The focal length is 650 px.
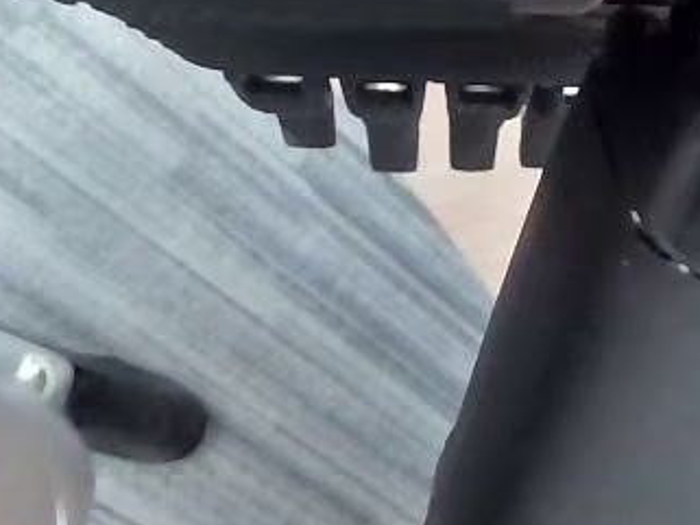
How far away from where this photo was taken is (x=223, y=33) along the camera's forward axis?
0.242 feet

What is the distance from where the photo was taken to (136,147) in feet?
2.03

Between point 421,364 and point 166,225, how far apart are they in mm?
270

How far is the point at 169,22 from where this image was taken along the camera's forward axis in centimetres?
6.7

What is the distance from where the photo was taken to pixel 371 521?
627 millimetres

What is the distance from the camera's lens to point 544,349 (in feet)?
0.16

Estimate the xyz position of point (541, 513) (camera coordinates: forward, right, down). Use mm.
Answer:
(48, 15, 19)

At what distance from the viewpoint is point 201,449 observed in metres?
0.60

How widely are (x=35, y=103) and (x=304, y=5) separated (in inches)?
23.94

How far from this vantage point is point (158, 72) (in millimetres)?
634

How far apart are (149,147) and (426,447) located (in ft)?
1.25

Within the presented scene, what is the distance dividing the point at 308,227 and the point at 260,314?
0.10m

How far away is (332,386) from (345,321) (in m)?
0.06

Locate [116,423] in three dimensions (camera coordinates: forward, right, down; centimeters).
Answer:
(56.7, -17.9, 12.8)

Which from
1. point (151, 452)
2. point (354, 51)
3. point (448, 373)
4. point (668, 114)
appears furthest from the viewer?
point (448, 373)

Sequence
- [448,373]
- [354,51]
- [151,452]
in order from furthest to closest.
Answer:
[448,373] → [151,452] → [354,51]

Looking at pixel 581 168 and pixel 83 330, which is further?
pixel 83 330

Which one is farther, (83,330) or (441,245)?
(441,245)

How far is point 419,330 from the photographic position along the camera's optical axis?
670 millimetres

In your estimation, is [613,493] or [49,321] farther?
[49,321]

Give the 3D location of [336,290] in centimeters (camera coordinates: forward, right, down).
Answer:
(65.1, -1.1, 2.8)

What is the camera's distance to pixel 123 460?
0.58 meters
